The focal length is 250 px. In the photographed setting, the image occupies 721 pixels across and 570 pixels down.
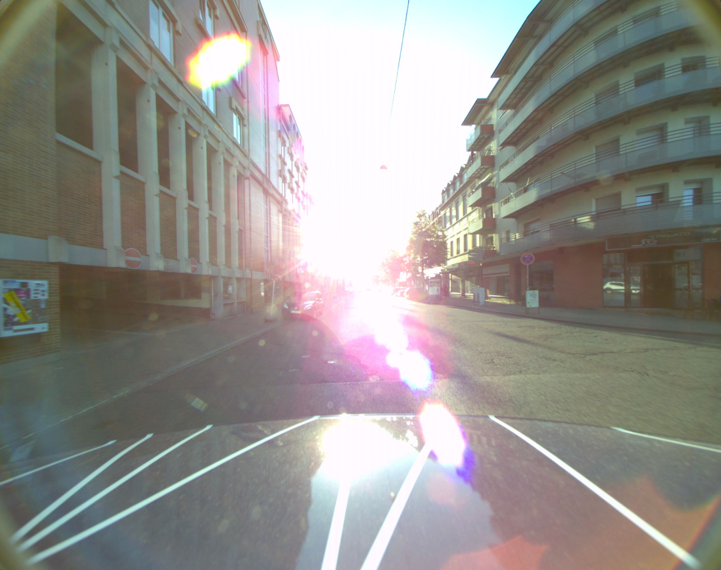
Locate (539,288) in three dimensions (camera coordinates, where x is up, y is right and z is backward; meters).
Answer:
(-0.03, 12.21, -17.39)

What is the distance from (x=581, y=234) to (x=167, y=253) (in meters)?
18.7

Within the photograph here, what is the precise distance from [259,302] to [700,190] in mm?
23344

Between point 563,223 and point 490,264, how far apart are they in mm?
9357

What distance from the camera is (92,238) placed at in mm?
6387

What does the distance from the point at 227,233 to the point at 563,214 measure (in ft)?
62.5

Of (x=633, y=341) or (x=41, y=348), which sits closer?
(x=41, y=348)

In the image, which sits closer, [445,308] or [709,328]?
[709,328]

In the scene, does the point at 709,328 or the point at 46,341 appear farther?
the point at 709,328

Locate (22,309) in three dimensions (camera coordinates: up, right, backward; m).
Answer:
(-0.40, -6.27, -4.67)

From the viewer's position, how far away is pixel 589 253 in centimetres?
1399

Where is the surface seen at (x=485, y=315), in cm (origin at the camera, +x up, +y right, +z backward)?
(-160, 707, -1450)

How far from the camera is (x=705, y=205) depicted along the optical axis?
1160cm

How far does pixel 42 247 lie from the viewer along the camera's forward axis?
17.2 ft

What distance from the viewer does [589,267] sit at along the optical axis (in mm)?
13997

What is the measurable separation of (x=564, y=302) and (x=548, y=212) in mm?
5806

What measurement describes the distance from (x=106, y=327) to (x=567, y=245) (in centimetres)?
2196

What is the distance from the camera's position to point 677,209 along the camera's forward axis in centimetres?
1130

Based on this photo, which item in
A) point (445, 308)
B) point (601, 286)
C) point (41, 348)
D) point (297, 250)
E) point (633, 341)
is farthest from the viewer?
point (297, 250)

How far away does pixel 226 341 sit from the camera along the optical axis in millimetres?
8427

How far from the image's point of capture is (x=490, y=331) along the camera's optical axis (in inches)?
367

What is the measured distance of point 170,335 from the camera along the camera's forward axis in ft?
29.2

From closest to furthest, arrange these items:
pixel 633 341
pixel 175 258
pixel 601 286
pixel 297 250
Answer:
pixel 633 341 < pixel 175 258 < pixel 601 286 < pixel 297 250
